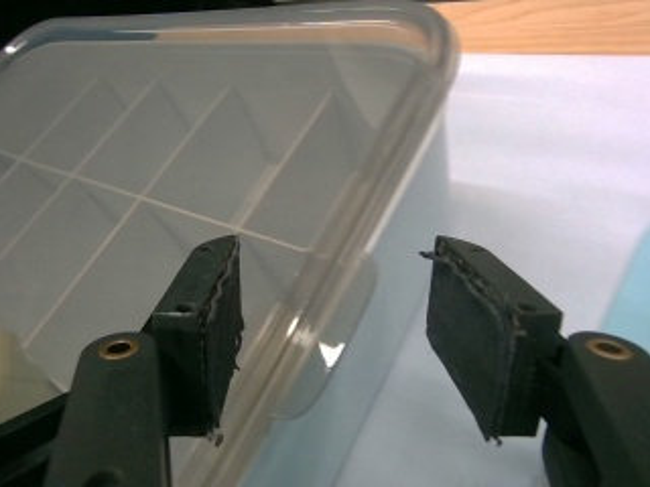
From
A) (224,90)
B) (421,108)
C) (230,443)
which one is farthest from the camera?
(224,90)

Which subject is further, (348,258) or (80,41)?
(80,41)

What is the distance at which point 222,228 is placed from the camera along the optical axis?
17.5 centimetres

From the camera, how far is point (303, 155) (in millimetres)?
182

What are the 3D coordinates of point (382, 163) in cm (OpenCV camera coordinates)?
(1.6, -2.3, 12.6)

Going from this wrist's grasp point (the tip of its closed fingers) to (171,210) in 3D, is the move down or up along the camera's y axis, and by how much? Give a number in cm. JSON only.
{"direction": "up", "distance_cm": 2.1}

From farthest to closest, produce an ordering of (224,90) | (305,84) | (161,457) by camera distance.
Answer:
1. (224,90)
2. (305,84)
3. (161,457)

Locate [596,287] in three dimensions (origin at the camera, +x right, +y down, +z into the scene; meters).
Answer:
(0.099, 0.016, 0.167)

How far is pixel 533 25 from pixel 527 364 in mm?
282

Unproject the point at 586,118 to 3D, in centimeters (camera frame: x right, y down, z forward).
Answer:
(12.1, -5.8, 21.1)

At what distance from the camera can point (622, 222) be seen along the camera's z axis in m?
0.178

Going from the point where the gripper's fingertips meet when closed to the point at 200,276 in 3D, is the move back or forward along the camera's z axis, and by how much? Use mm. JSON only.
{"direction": "back", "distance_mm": 32}

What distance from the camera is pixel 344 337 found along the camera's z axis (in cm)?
11.8

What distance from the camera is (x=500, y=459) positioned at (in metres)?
0.147

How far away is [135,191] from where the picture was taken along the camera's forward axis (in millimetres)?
203

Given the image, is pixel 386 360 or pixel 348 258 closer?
pixel 348 258

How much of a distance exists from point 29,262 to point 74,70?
149mm

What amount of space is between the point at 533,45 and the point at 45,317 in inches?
11.81

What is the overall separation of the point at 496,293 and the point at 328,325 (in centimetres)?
4.3

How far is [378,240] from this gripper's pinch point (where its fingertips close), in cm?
1.5

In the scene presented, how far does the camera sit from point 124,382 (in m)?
0.059

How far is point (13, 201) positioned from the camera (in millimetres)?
232

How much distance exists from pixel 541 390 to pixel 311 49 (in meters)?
0.163

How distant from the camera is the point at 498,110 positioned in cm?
23.1

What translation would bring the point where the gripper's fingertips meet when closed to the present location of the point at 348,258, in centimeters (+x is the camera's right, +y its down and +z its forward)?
(0.4, -0.3, 0.0)

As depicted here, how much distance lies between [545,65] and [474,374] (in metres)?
0.215

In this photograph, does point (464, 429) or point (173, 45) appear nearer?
point (464, 429)
